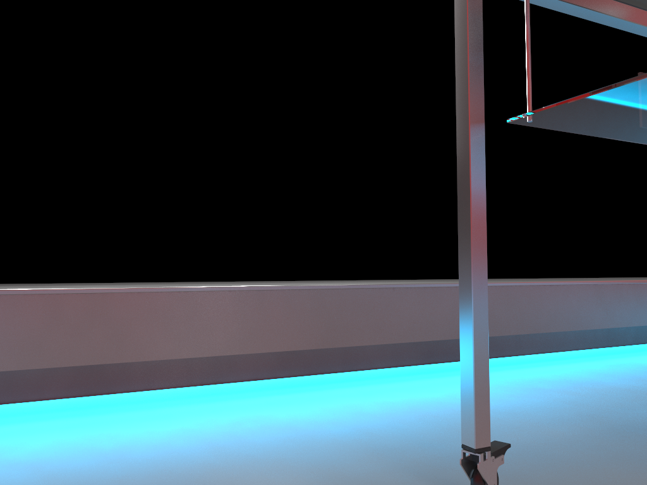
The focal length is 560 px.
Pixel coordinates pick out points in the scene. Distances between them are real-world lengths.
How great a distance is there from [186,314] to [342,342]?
0.39 metres

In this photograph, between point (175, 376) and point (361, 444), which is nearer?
point (361, 444)

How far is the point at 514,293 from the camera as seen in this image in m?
1.63

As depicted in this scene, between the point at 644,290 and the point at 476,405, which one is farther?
the point at 644,290

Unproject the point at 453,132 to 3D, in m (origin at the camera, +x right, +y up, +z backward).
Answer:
(0.60, 0.51, -2.59)

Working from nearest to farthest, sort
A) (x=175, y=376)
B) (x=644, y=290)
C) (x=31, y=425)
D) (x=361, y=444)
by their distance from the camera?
(x=361, y=444), (x=31, y=425), (x=175, y=376), (x=644, y=290)

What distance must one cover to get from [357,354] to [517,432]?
2.22 ft

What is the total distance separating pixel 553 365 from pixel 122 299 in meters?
1.25

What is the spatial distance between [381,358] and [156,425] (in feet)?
2.56

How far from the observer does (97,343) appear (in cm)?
112

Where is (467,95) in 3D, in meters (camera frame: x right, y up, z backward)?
(0.18, 0.18, -0.68)

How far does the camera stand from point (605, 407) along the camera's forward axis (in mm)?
1171

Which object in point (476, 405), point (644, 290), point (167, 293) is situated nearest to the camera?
point (476, 405)

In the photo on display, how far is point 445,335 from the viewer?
1.52 meters

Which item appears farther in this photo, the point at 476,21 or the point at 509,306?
the point at 509,306

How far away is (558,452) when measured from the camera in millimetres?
878

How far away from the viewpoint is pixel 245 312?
4.15ft

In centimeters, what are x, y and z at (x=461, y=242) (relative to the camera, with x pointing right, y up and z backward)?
(17, 0, -68)

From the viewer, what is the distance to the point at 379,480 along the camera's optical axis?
76cm

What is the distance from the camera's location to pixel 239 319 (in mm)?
1259

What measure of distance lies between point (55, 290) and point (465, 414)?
2.69 feet

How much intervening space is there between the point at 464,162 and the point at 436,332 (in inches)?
35.3

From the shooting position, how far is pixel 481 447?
66 cm
